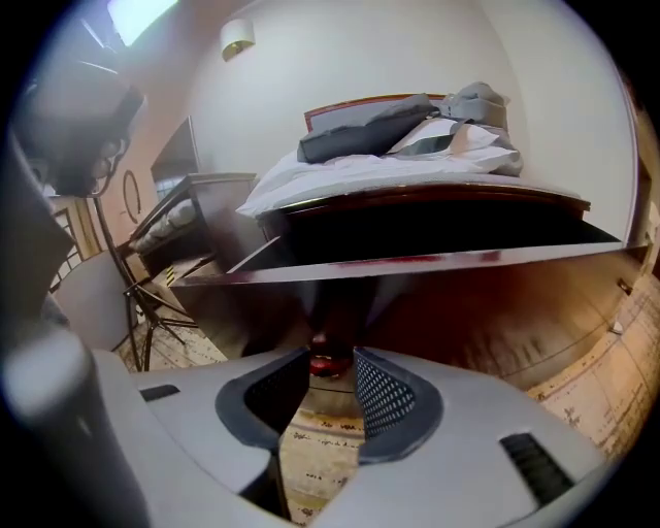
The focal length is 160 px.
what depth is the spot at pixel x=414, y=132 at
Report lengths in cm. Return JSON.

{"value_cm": 34}

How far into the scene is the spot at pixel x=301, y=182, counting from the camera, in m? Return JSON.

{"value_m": 0.40}

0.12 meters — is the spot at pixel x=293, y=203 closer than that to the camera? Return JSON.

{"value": false}

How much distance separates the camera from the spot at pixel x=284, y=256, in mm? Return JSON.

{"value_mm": 296}

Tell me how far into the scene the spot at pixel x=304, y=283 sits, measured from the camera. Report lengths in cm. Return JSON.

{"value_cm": 10}

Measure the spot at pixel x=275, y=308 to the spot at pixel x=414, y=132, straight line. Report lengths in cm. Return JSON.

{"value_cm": 57}

